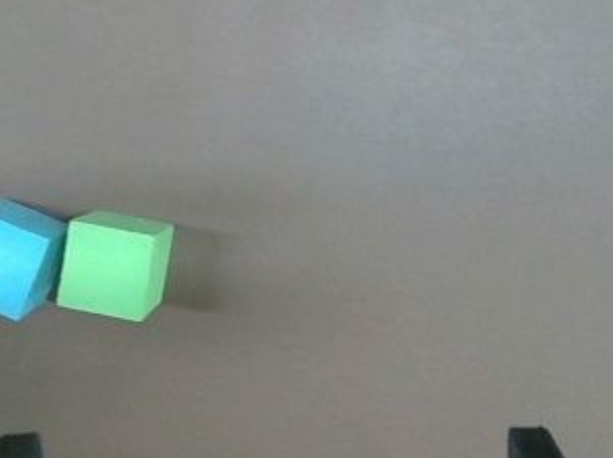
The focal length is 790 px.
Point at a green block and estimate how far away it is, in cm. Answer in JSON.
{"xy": [115, 253], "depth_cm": 53.5}
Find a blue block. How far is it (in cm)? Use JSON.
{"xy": [7, 257], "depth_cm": 53.5}
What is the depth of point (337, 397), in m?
0.605
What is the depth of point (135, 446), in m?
0.604
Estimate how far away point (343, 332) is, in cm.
60.2
